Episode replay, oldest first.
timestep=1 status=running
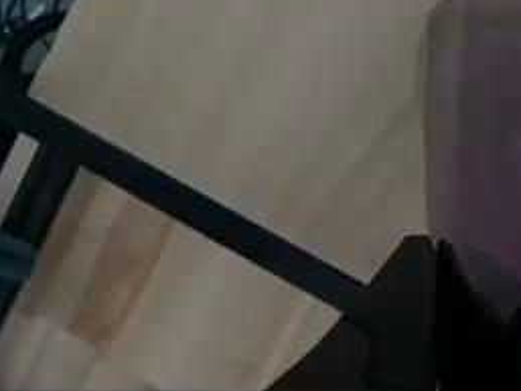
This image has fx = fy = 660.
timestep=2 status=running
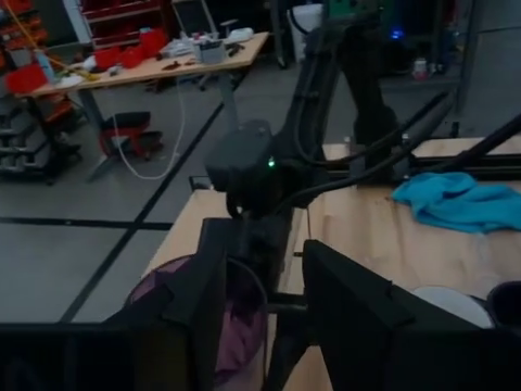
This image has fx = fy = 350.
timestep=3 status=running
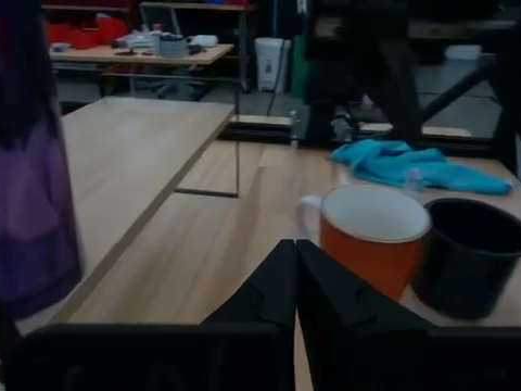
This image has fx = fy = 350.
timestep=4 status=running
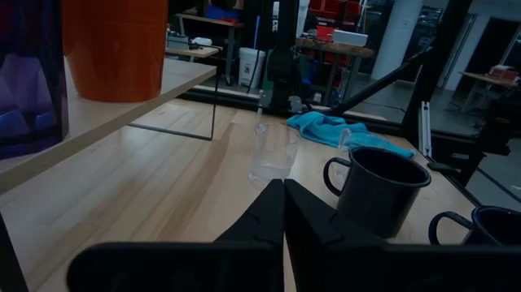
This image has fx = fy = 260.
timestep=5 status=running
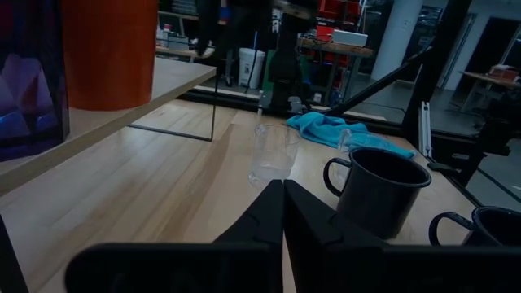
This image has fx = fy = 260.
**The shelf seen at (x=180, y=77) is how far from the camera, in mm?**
366 millimeters

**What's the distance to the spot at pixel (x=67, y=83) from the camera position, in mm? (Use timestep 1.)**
252 millimeters

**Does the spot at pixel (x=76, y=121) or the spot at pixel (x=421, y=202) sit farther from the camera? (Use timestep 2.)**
the spot at pixel (x=76, y=121)

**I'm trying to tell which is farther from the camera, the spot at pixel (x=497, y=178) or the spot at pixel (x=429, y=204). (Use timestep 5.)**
the spot at pixel (x=497, y=178)

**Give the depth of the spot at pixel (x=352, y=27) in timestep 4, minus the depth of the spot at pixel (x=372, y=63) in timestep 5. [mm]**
-831 millimeters

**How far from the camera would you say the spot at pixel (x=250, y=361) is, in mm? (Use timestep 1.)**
412 millimeters

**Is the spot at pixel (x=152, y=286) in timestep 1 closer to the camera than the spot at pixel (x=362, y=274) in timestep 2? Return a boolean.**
false

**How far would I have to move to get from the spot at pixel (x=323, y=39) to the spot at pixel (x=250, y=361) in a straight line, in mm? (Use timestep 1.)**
238 millimeters

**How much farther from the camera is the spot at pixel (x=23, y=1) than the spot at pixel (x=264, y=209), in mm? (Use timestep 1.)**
1066 millimeters

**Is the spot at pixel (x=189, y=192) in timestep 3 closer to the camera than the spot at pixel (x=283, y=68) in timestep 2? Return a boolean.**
true

